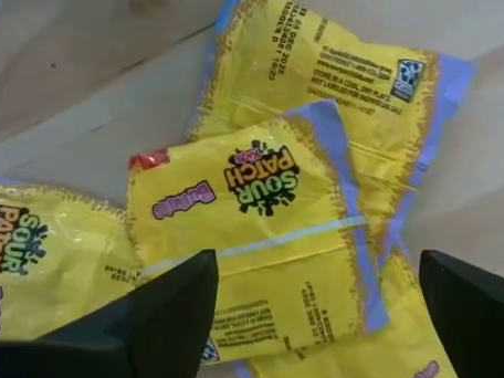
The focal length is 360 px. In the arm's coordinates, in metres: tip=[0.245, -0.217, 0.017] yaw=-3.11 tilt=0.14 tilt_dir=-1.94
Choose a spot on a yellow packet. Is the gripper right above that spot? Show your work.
Yellow packet: pixel (55, 263)
Spot straight below the gripper: (314, 246)
Offset right in the image ≈ -0.092 m
Offset up in the image ≈ -0.006 m
Image right, in the arm's axes = (cos(yaw), sin(yaw)) = (cos(-3.11), sin(-3.11)) = (-1.000, -0.032)
Image up, in the arm's axes = (-sin(yaw), cos(yaw)) = (0.032, -1.000)
Move = offset right × image right + offset up × image up = -0.092 × (-1.000, -0.032) + (-0.006) × (0.032, -1.000) = (0.092, 0.009) m
New position = tip + move = (0.245, -0.217) + (0.092, 0.009) = (0.337, -0.208) m
Length of the move = √(0.092² + 0.009²) = 0.092 m
Lined up (within 0.02 m)? 0.092 ≥ 0.02, so no
